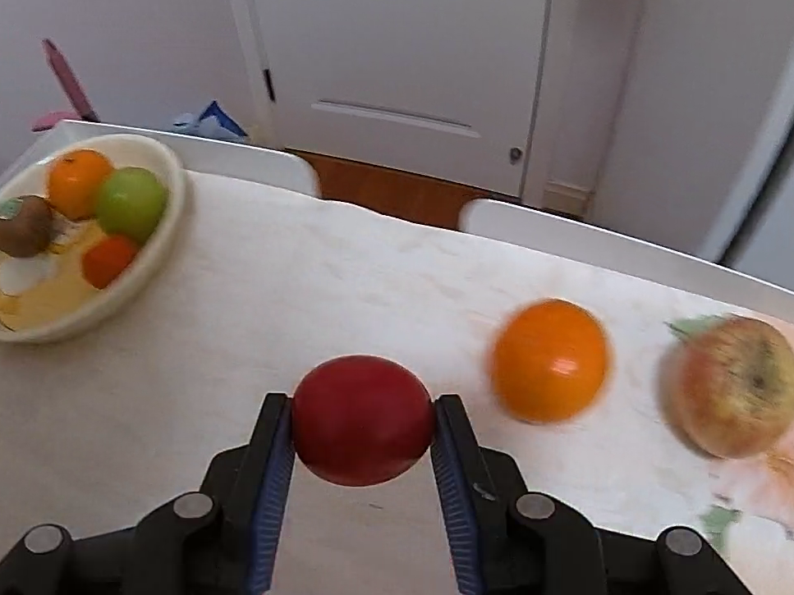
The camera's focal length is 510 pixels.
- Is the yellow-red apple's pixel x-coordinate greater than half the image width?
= yes
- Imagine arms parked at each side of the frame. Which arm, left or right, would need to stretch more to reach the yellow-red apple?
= left
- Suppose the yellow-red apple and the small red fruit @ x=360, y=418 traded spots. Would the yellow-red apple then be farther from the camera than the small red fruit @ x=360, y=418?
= no
